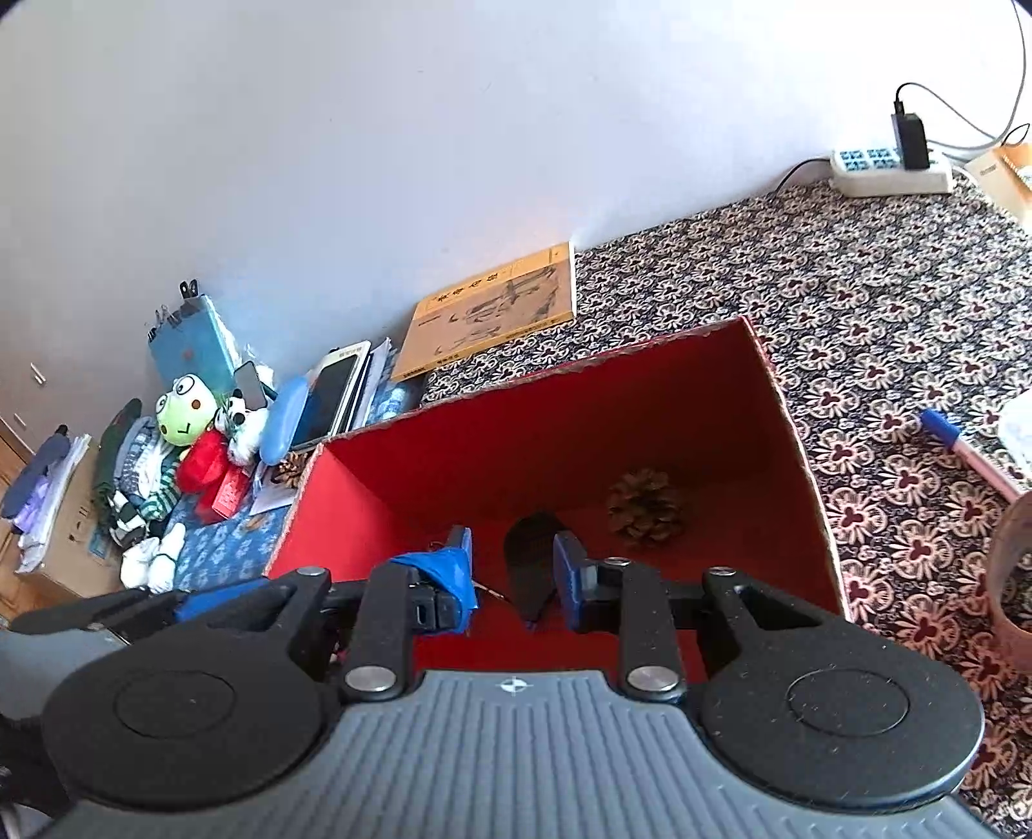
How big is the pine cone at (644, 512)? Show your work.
Physical size ≈ 4.7 cm
Endpoints: (640, 469), (648, 545)
Size in the image = √((648 - 640)² + (545 - 469)²) = 76 px
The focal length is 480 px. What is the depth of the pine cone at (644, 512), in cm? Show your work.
Depth = focal length · physical size / size in the image = 480 · 4.7 / 76 = 29.7 cm
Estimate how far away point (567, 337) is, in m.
0.498
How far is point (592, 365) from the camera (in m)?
0.249
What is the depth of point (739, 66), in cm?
41.3
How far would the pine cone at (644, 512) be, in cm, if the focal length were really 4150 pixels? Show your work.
Depth = focal length · physical size / size in the image = 4150 · 4.7 / 76 = 256.6 cm
